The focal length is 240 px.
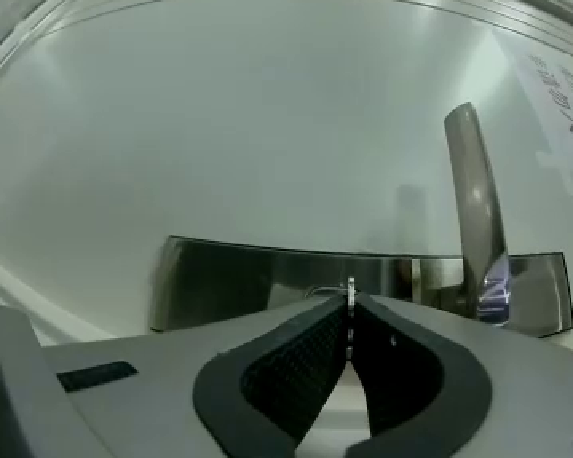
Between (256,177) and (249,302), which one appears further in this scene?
(256,177)

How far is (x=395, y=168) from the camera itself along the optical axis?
0.183 metres

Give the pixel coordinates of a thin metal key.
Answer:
(350,289)

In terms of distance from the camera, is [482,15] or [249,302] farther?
[482,15]

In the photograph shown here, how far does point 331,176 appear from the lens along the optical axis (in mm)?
188

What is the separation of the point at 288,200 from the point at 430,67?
23.8 cm

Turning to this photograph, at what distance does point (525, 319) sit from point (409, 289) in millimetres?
102

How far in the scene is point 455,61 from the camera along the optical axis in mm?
211

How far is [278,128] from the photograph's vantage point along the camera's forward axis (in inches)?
8.19

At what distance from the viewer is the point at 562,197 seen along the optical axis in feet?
0.482

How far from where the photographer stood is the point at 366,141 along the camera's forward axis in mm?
194

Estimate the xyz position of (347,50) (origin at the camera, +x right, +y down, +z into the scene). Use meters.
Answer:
(0.065, -0.213, 0.232)

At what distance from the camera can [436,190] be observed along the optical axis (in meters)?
0.172

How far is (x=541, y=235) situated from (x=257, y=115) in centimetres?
29.2

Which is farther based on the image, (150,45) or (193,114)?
(150,45)

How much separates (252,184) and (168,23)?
13.54 inches

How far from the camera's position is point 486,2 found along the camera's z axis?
10.02 inches

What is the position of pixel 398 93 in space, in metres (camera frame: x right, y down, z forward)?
(0.113, -0.140, 0.205)
